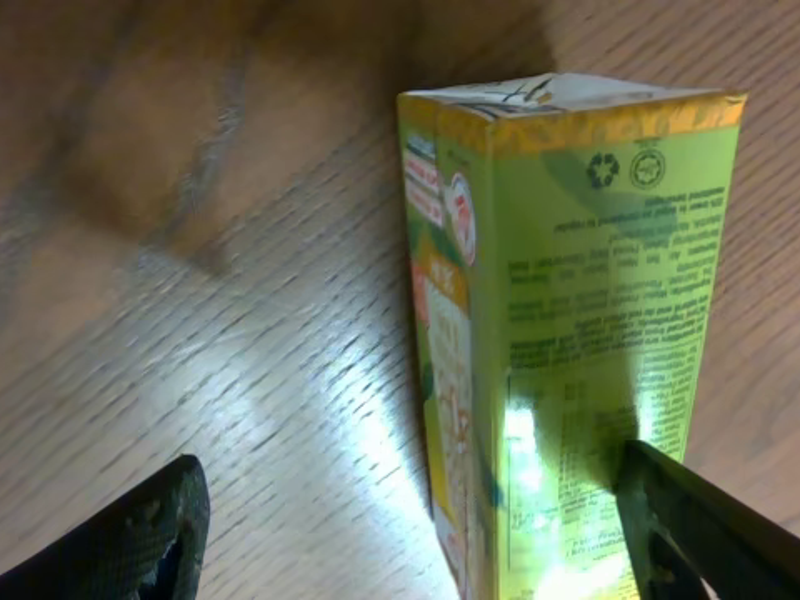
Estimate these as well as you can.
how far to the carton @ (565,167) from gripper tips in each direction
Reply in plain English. 2.3 cm to the right, 5.6 cm up and 0.4 cm forward from the fingertips.
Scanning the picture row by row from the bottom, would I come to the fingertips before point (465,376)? Yes.
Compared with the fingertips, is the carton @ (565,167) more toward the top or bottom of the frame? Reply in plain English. The carton @ (565,167) is closer to the top edge than the fingertips.
